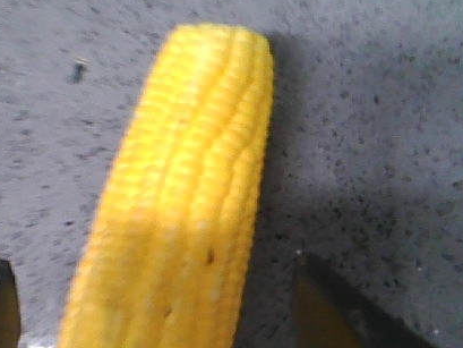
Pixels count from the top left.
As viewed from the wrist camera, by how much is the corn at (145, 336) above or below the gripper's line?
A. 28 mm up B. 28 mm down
B.
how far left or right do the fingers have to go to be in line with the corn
2 mm left.
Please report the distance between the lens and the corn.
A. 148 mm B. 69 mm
A.
